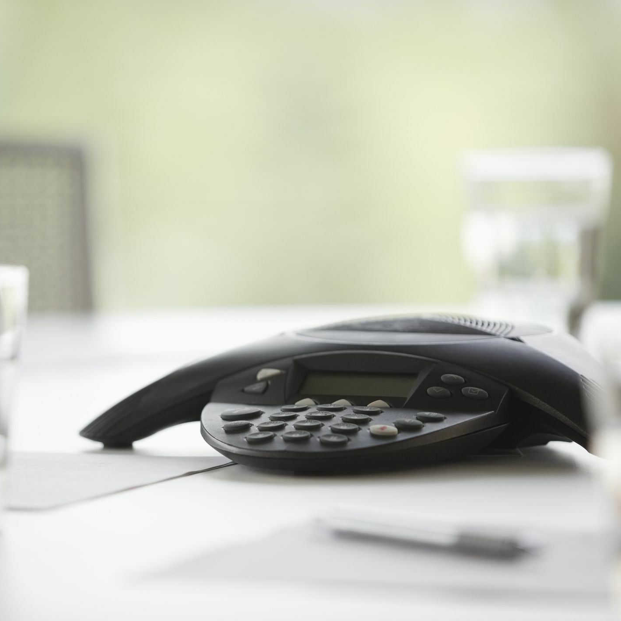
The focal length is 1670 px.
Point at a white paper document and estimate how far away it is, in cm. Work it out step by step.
Position in the image: (412, 566)
Opposite edges: (162, 573), (605, 573)
Apparent size = 605 - 162 = 443 px
True size: about 17.4 cm
Distance from the camera = focal length * true size / apparent size = 1670 * 17.4 / 443 = 65.6 cm
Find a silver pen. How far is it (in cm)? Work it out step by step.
Position in the image: (429, 536)
Opposite edges: (317, 521), (532, 549)
Apparent size = sqrt((532 - 317)^2 + (549 - 521)^2) = 217 px
True size: about 8.7 cm
Distance from the camera = focal length * true size / apparent size = 1670 * 8.7 / 217 = 67.0 cm
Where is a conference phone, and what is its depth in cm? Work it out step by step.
Position in the image: (371, 396)
Opposite edges: (81, 433), (595, 377)
Apparent size = sqrt((595 - 81)^2 + (433 - 377)^2) = 517 px
True size: about 26.6 cm
Distance from the camera = focal length * true size / apparent size = 1670 * 26.6 / 517 = 85.9 cm
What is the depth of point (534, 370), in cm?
84.2
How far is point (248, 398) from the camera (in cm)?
88.9
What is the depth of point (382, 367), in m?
0.872
